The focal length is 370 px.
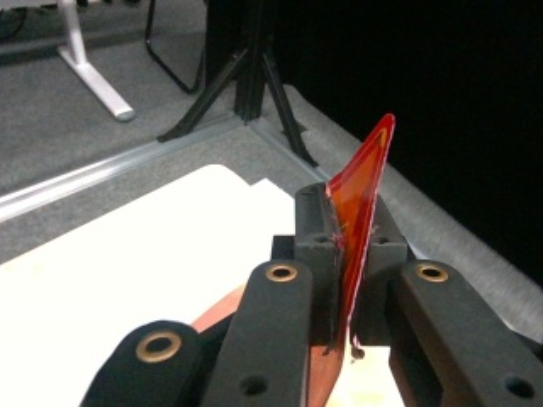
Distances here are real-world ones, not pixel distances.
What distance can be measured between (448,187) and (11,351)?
3.967ft

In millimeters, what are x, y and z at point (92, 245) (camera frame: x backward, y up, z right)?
(-371, -40, -173)

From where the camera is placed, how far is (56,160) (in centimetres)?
121.7

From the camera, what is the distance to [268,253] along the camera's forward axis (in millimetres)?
378

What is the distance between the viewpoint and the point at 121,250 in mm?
367

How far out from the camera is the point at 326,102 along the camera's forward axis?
56.66 inches

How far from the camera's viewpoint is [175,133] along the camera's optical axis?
53.26 inches

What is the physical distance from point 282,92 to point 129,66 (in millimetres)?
723

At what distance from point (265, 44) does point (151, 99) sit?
52.6 centimetres

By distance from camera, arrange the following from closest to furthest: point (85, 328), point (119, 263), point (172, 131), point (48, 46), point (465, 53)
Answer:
point (85, 328)
point (119, 263)
point (465, 53)
point (172, 131)
point (48, 46)

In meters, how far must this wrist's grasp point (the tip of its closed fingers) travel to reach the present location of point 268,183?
0.331

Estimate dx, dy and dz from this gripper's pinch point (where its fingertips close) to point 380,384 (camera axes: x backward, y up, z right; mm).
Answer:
(-136, -122, 57)

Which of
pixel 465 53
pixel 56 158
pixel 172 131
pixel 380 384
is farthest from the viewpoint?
pixel 172 131

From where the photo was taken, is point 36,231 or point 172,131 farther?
point 172,131

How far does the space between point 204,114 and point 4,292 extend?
110.3 cm

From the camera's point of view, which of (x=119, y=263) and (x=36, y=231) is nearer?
(x=119, y=263)

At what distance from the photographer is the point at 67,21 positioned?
1365mm

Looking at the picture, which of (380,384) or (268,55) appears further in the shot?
(268,55)

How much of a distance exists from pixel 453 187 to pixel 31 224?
127.0 centimetres

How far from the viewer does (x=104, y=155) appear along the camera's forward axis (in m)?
1.262

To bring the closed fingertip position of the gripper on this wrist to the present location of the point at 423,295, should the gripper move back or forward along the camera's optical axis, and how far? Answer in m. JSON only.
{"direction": "back", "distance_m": 0.045}

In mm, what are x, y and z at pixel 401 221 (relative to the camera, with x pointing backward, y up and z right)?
(-1252, -62, 454)

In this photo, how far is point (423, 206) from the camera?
51.10 inches

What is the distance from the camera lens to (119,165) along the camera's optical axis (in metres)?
1.231

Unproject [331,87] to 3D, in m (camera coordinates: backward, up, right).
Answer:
(-1.381, 0.440, 0.230)

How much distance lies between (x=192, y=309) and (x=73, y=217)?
0.916m

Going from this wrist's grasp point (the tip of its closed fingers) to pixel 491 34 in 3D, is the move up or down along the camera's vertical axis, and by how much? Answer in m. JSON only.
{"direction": "up", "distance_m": 0.437}
